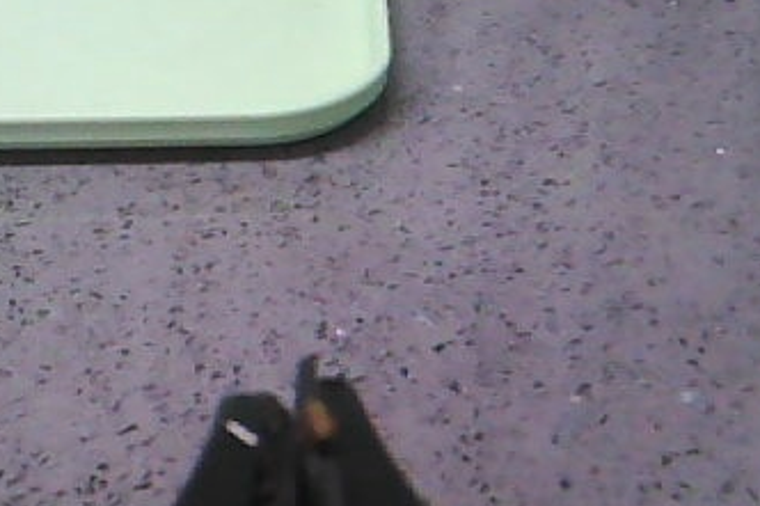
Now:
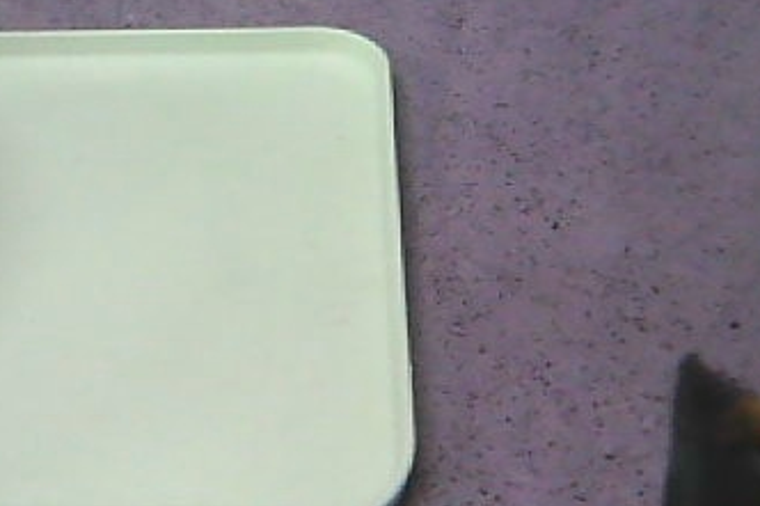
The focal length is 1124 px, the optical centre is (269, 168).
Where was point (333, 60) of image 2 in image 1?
out of view
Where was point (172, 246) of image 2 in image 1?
out of view
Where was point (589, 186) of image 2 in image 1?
out of view
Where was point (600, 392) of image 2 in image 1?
[589, 45]
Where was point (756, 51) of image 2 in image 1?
out of view
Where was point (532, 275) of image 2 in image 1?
out of view
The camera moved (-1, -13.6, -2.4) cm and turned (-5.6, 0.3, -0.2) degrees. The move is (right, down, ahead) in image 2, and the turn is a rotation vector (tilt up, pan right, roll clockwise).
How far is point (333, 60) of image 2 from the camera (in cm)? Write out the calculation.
In image 1: out of view, so can't triangulate
Depth ≈ 50.0 cm
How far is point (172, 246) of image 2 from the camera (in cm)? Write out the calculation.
In image 1: out of view, so can't triangulate
Depth ≈ 40.7 cm
